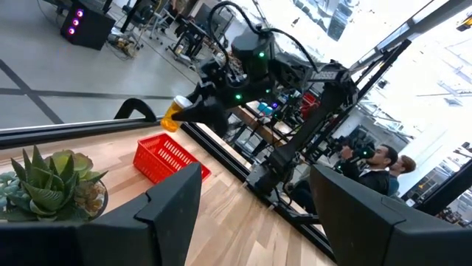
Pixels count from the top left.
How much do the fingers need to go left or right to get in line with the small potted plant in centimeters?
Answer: 19.5cm left
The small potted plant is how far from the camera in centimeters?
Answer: about 23.7cm
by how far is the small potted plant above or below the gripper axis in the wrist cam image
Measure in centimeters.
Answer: 7.8cm down
